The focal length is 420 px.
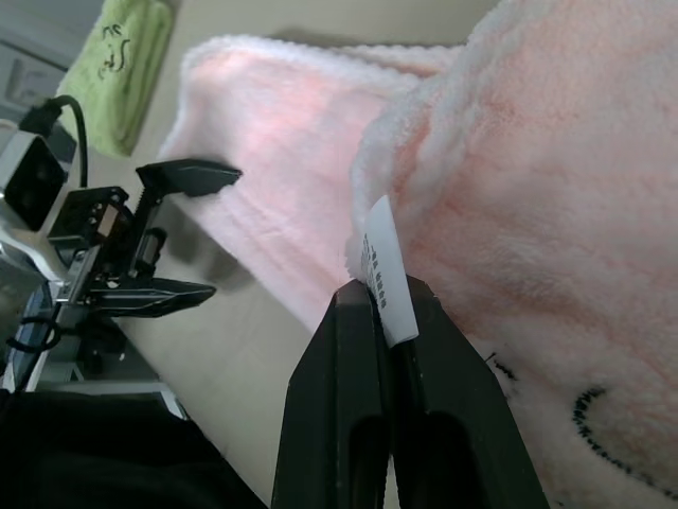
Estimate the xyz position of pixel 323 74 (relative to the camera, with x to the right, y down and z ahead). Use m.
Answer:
(-0.006, -0.085, 0.200)

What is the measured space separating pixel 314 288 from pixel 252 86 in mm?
131

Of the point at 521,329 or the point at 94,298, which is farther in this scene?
the point at 94,298

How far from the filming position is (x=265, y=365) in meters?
0.214

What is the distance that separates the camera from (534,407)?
8.2 centimetres

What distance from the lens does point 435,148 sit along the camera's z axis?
0.341 feet

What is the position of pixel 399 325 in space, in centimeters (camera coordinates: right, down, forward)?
(1.1, 1.2, 7.1)

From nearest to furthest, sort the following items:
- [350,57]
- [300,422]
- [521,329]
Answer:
[300,422] → [521,329] → [350,57]

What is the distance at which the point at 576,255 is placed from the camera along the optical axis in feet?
0.271

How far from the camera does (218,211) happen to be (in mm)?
254

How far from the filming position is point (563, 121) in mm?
94

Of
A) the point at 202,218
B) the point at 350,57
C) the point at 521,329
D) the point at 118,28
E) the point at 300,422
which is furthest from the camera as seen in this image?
the point at 118,28

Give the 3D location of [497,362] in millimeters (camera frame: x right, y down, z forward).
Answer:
(35, 24, 90)

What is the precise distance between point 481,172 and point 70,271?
0.231m

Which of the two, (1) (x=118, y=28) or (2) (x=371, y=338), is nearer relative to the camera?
(2) (x=371, y=338)

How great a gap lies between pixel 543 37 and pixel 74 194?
0.253 meters

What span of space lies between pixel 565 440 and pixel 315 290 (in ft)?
0.388

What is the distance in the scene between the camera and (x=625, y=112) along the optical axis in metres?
0.086

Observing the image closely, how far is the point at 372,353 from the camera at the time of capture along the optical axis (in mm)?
66

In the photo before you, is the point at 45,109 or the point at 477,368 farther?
the point at 45,109

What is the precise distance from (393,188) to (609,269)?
0.048 metres

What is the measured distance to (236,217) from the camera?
0.237 metres
